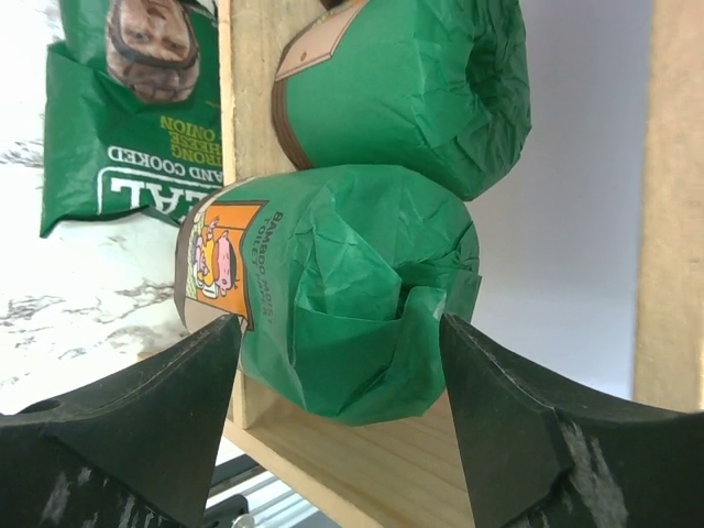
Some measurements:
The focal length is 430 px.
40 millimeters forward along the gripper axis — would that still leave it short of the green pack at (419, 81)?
Yes
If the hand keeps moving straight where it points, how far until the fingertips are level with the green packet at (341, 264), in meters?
The green packet at (341, 264): 0.010 meters.
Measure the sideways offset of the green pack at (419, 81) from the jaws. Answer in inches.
Maybe 1.3 inches to the right.
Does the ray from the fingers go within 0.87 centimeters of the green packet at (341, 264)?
No
